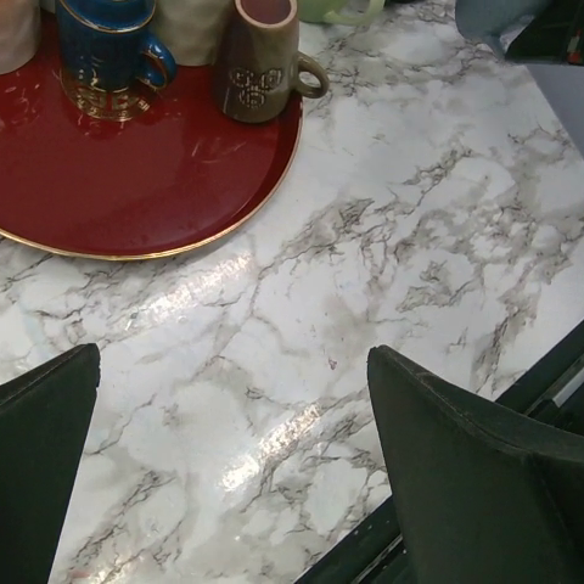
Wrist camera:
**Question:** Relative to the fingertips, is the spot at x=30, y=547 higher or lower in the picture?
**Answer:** In the picture, the spot at x=30, y=547 appears lower than the fingertips.

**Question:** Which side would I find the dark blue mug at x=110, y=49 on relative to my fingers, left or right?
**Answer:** The answer is left.

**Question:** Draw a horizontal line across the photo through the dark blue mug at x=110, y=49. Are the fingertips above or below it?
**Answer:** The fingertips appear below the dark blue mug at x=110, y=49 in the photo.

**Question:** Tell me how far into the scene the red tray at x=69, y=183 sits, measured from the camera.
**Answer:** Approximately 332 mm.

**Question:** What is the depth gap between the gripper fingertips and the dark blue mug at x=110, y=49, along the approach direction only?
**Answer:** 248 mm ahead.

